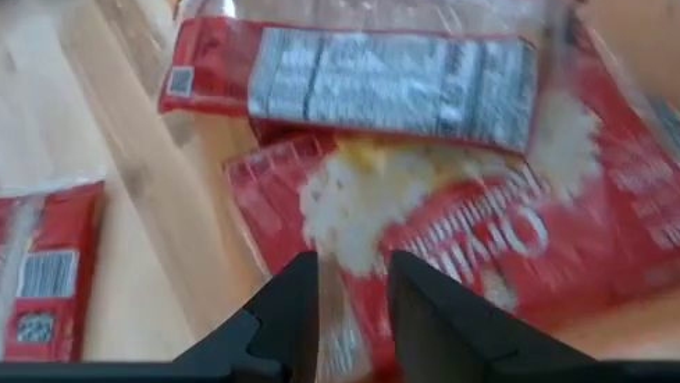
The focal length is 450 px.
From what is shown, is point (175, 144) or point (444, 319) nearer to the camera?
point (444, 319)

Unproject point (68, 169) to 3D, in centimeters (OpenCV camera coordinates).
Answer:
(-20.5, -1.7, 32.4)

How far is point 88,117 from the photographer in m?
0.34

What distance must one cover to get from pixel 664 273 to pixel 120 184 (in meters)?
0.30

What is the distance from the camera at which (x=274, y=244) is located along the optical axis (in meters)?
0.17

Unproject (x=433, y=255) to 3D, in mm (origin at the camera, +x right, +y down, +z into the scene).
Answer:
(32, 23, 161)

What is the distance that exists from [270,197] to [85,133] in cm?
23.3

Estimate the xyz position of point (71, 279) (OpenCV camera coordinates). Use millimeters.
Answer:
(-162, 53, 259)

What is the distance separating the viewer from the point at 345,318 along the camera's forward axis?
6.41 inches

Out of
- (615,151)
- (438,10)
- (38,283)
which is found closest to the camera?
(615,151)

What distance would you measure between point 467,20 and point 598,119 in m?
0.06

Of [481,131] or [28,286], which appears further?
[28,286]

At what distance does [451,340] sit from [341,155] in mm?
121

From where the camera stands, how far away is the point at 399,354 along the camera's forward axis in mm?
94

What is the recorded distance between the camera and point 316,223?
0.573 ft

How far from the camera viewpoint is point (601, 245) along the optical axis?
0.497 ft

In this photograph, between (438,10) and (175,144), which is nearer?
(438,10)

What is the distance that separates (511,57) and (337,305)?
0.11 m

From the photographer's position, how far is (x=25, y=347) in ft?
0.81

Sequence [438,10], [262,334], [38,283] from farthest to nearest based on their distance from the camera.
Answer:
[38,283], [438,10], [262,334]

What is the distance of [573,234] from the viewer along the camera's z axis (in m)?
0.15

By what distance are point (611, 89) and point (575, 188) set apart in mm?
41

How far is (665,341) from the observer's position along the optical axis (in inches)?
7.44
